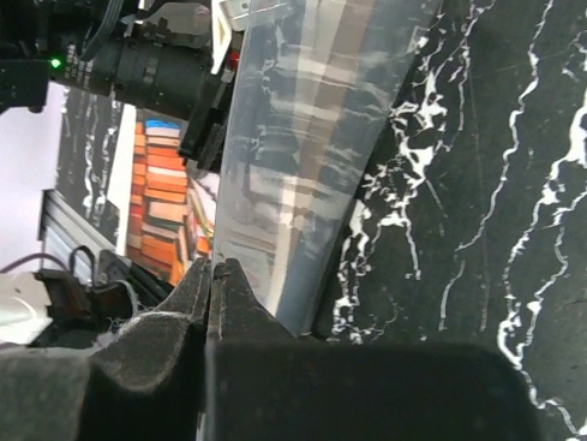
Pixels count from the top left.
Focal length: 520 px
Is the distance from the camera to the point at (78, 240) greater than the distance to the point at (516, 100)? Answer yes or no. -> Yes
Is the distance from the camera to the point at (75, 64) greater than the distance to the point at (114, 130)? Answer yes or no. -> No
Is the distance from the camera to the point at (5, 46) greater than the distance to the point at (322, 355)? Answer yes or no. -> Yes
